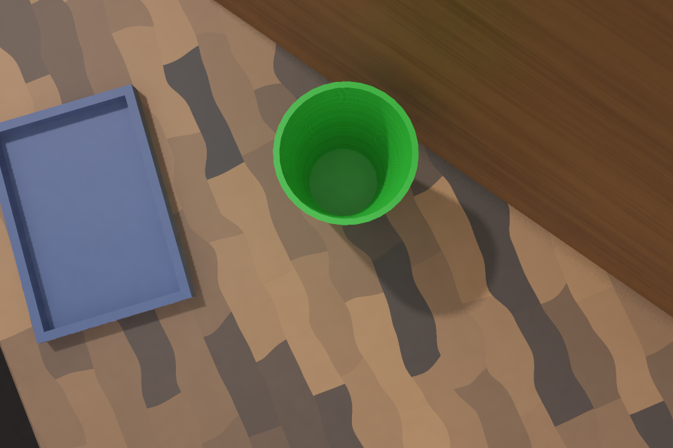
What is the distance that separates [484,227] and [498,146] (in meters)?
0.093

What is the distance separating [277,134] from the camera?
30.5cm

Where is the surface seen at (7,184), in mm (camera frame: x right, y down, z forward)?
(-205, -25, 397)

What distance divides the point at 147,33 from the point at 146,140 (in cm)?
7.4

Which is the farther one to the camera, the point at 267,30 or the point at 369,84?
the point at 267,30

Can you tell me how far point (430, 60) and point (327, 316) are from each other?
0.603 feet

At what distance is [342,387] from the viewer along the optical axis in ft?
1.302

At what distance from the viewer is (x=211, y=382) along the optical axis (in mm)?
397

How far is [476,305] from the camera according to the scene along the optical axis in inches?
15.79

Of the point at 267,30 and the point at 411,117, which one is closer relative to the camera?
the point at 411,117

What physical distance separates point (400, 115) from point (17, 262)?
0.253 m

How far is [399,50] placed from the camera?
0.291 metres

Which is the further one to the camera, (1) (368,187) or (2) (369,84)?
(1) (368,187)

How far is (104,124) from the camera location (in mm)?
407

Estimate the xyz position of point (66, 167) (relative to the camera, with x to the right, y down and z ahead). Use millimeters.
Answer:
(-172, -36, 404)

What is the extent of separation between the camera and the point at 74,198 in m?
0.403

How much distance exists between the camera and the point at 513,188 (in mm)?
370
